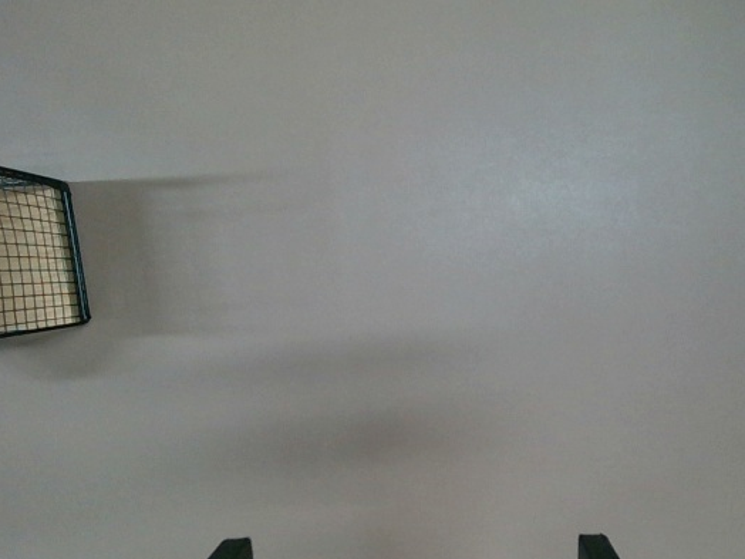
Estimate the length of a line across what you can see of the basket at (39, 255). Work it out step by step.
Real span ≈ 16.5 cm
Edge pixels: (42, 177), (42, 330)
Span in the image = 330 - 177 = 153 px
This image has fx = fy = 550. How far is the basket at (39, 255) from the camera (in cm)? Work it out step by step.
Depth = focal length * real span / span in the image = 550 * 16.5 / 153 = 59.3 cm
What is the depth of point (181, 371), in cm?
63.5
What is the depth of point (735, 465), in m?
0.645
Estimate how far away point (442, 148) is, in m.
0.594
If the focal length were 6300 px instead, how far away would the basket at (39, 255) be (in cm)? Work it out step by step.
Depth = focal length * real span / span in the image = 6300 * 16.5 / 153 = 679.4 cm
